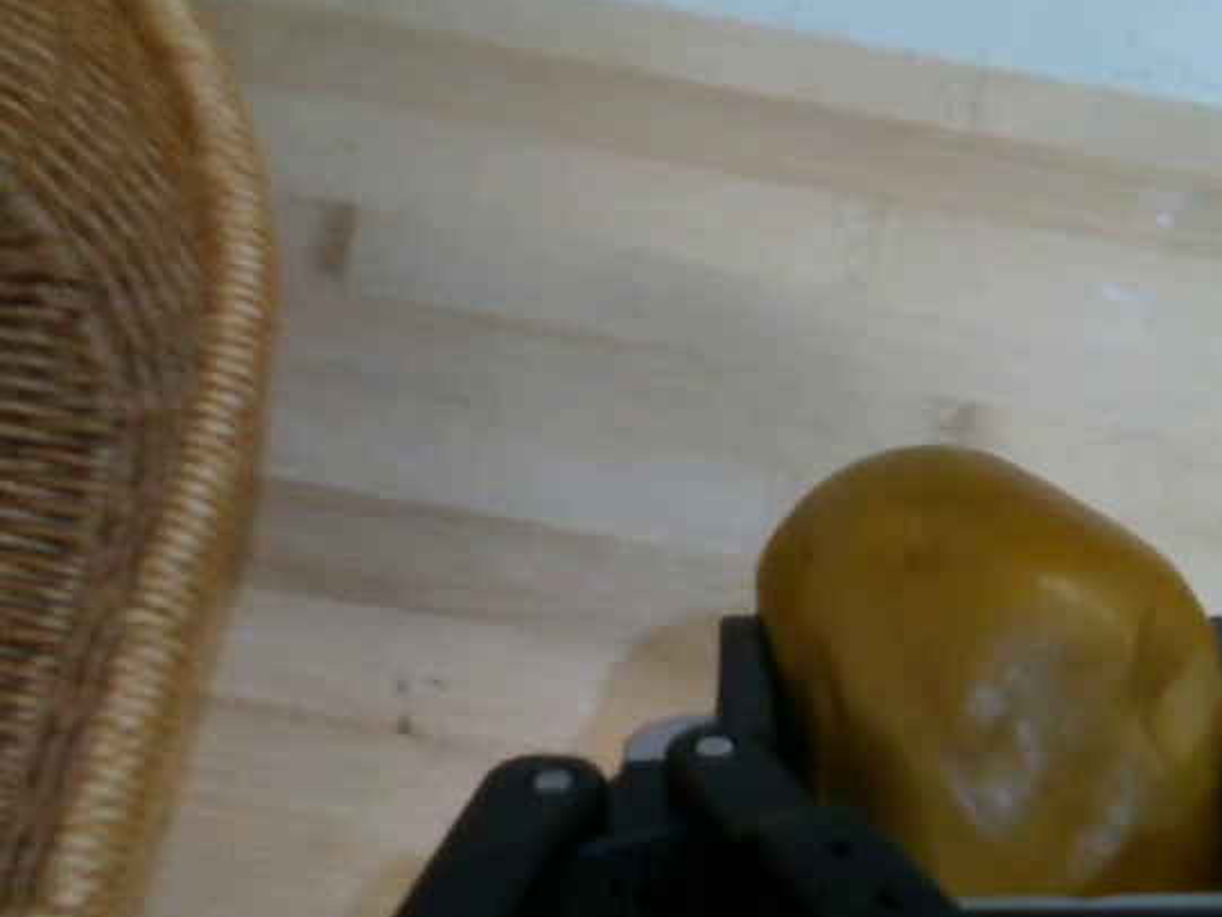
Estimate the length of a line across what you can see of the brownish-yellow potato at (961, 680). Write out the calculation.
Physical size ≈ 4.9 cm
Edge pixels: (793, 698), (1218, 653)
Size in the image = sqrt((1218 - 793)^2 + (698 - 653)^2) = 427 px
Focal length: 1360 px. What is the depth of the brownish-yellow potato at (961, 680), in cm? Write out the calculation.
Depth = focal length * physical size / size in the image = 1360 * 4.9 / 427 = 15.6 cm
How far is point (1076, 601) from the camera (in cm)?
15.3
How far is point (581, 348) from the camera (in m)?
0.32
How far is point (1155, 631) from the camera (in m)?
0.15
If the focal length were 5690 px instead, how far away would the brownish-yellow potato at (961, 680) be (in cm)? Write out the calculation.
Depth = focal length * physical size / size in the image = 5690 * 4.9 / 427 = 65.3 cm
